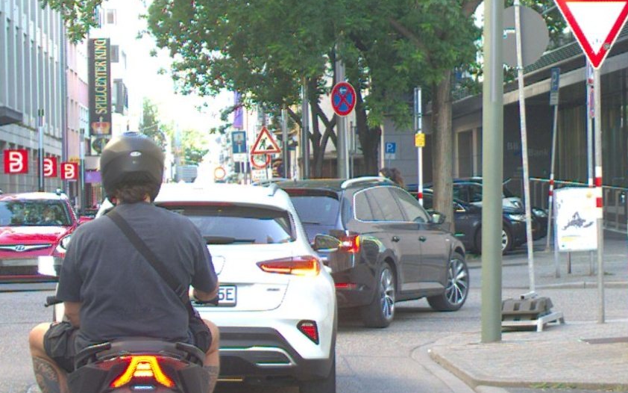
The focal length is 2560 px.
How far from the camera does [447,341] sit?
23.8 m

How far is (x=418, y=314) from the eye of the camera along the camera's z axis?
27187 millimetres

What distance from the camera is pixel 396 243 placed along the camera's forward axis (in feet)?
81.7

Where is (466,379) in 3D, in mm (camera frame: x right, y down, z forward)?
(1178, 1403, 19742)

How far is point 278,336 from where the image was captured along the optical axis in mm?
15609

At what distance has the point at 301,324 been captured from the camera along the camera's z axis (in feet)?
51.6

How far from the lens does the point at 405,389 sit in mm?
18614

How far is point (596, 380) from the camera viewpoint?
59.5 ft

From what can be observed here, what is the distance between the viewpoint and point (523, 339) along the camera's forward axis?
22.7 m

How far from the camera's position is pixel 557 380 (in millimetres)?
18256
